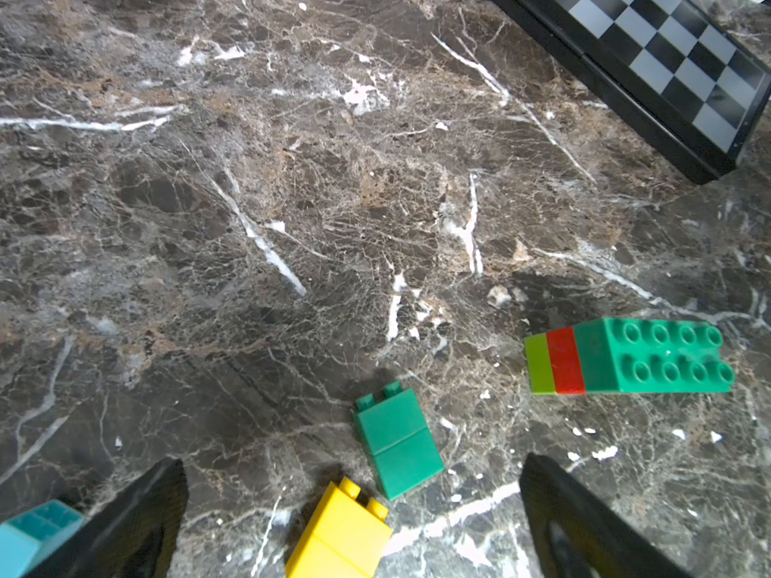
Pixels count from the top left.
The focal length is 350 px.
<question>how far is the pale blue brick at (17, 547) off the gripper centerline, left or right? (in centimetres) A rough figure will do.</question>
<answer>left 11 centimetres</answer>
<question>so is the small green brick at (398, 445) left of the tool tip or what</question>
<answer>no</answer>
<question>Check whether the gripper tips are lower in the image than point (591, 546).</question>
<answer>no</answer>
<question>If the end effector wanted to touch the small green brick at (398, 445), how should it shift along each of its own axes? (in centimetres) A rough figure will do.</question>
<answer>right 2 centimetres, down 6 centimetres, forward 5 centimetres</answer>
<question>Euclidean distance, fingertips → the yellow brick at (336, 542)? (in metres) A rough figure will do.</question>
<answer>0.08 metres</answer>
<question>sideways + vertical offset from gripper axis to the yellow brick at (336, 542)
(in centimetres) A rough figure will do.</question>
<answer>left 1 centimetre, down 8 centimetres</answer>
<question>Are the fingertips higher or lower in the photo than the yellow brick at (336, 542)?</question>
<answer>higher</answer>
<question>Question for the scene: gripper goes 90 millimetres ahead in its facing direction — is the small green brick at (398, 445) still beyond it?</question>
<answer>no</answer>
